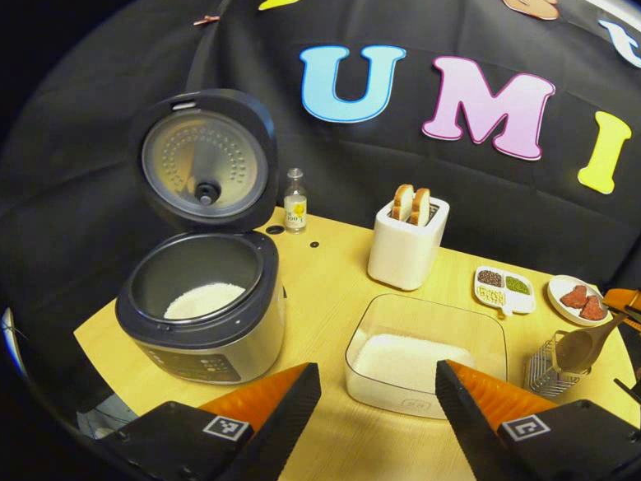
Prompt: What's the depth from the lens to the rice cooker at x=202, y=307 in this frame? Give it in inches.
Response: 14.8 inches

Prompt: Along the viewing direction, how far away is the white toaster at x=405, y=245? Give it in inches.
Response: 18.5 inches

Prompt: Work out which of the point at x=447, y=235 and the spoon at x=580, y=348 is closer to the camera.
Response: the spoon at x=580, y=348

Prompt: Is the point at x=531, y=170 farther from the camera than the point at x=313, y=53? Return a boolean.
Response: false

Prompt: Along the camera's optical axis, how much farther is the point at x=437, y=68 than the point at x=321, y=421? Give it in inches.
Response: 10.0 inches

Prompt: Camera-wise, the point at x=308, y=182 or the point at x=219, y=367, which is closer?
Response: the point at x=219, y=367

